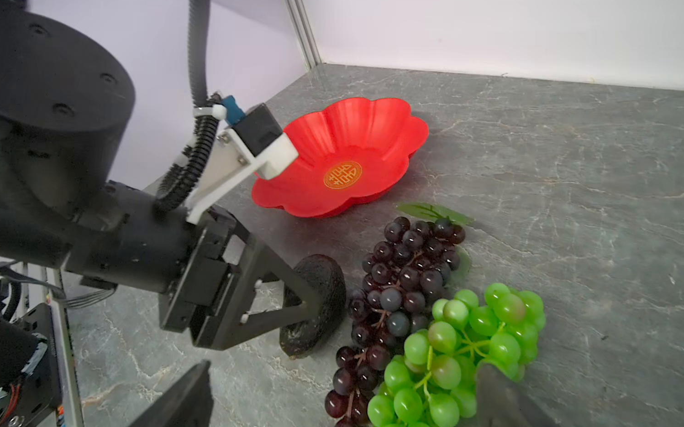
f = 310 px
Prompt: Where in the image can you see the red flower-shaped fruit bowl? It may not be in the frame, in which case answer "null".
Response: 354,132

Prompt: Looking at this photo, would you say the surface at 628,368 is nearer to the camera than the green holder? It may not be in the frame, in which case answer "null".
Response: null

